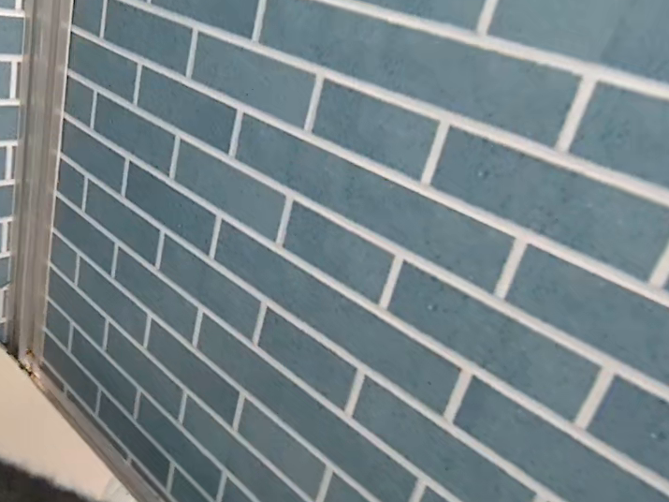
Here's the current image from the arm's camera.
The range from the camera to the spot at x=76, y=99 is 578 mm.
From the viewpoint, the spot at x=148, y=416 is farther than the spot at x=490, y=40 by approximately 236 mm.
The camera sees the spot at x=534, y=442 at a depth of 399 mm.
